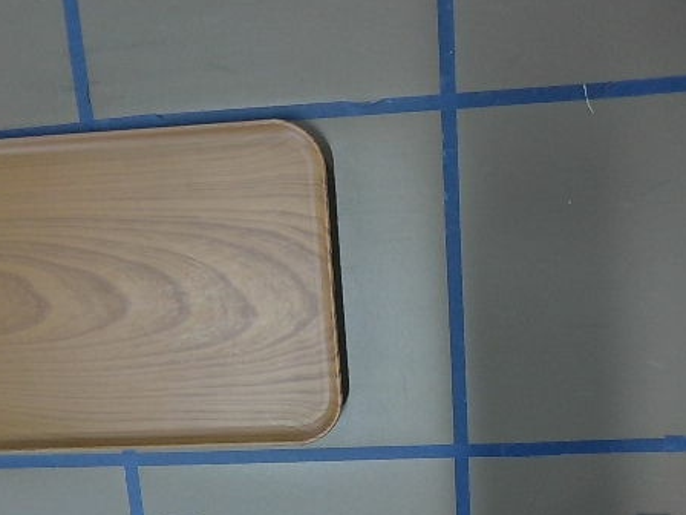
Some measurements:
[INFO] pixel <225, 249> depth (from camera) (mm): 488
[INFO] measured depth of pixel <346, 219> (mm): 478
[INFO] pixel <663, 383>–pixel <599, 92> distance (mm): 199
[INFO] depth of pixel <663, 383> (mm): 473
